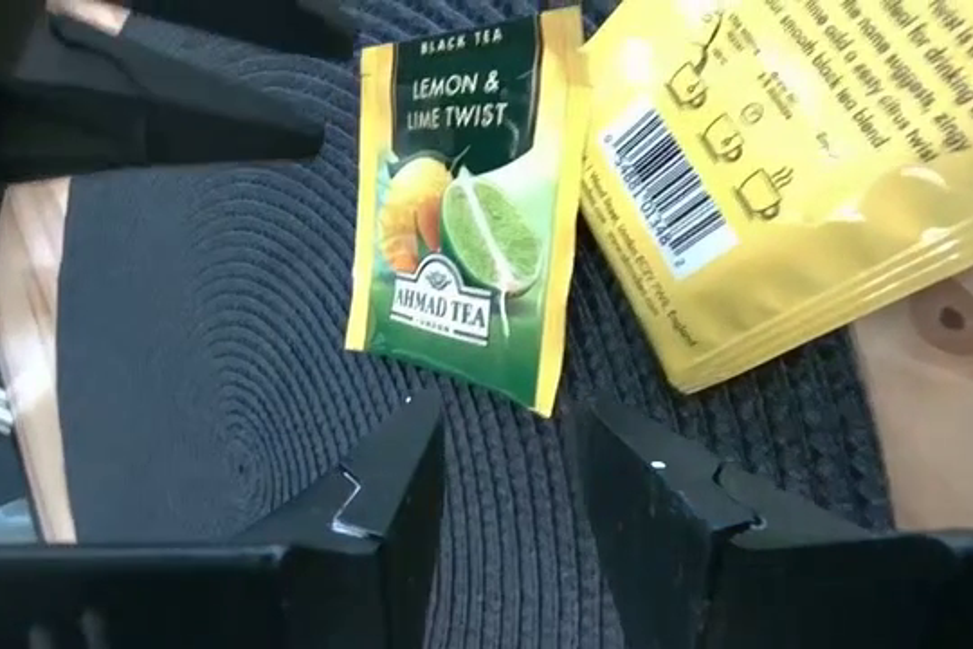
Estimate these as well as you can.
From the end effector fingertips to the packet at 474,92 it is 7 cm.
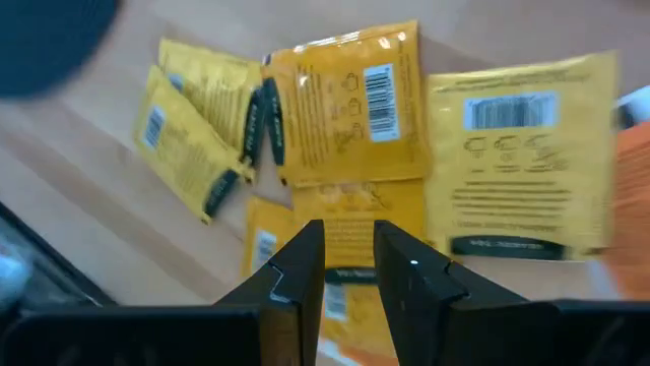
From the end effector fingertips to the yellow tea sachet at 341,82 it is 7 cm.
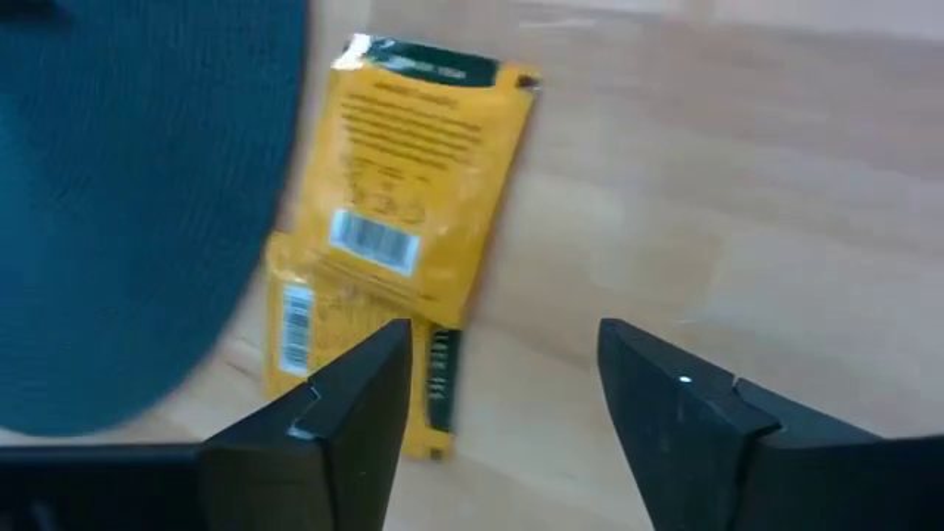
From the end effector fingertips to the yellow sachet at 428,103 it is 7 cm.
